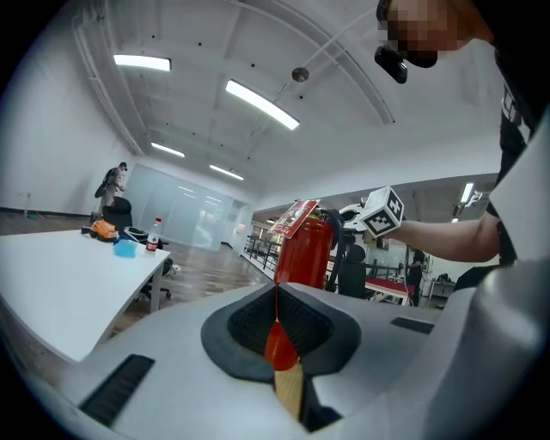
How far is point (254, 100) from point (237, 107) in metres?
1.559

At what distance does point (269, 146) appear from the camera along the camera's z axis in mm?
3735

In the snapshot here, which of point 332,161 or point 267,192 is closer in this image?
point 332,161

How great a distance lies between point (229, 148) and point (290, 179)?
8.210ft

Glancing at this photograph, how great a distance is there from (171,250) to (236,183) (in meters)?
3.814

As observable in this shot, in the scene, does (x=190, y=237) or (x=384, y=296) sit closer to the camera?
(x=384, y=296)

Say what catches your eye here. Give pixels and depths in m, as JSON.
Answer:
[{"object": "extinguisher", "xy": [303, 252], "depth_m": 0.294}]

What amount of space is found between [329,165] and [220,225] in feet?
15.002

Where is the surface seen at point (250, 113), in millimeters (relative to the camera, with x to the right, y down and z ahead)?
(-620, -2595, 2614)

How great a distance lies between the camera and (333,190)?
249.5cm

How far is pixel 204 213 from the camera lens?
4.879 meters

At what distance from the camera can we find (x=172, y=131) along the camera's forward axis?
3361 millimetres

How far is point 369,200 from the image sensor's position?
26.6 cm

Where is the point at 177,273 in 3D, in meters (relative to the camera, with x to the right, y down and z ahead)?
(-1.794, 0.986, 1.941)

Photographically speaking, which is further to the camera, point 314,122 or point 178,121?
point 178,121

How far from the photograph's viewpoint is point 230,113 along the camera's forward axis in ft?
8.910

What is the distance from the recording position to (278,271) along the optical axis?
1.039 feet

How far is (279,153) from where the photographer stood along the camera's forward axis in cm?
394.1
